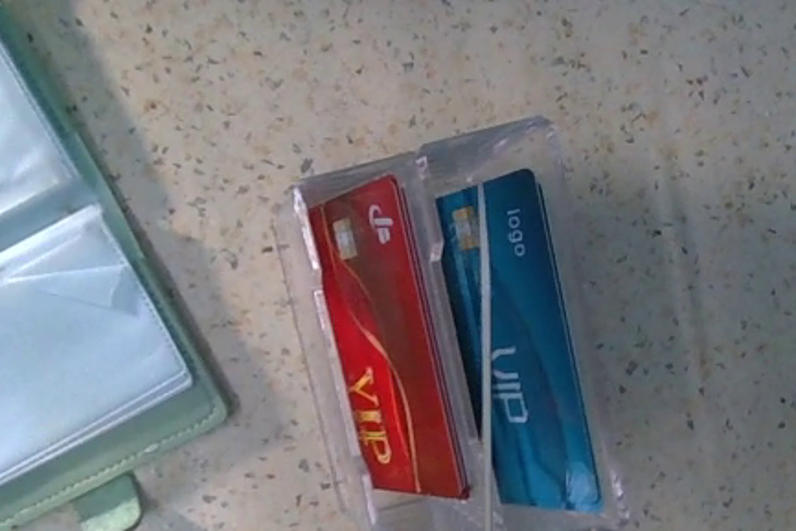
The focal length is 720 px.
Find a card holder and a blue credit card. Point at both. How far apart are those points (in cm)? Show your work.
Card holder: at (39, 350), depth ~ 22.5 cm
Blue credit card: at (545, 463), depth ~ 18.9 cm
Gap across the image ~ 15.9 cm
Depth gap = 22.5 - 18.9 = 3.6 cm
Distance = sqrt(gap across the image**2 + depth gap**2) = sqrt(15.9**2 + 3.6**2) = 16.3 cm
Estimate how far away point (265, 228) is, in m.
0.230
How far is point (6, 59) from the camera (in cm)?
21.3
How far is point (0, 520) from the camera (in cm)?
23.3
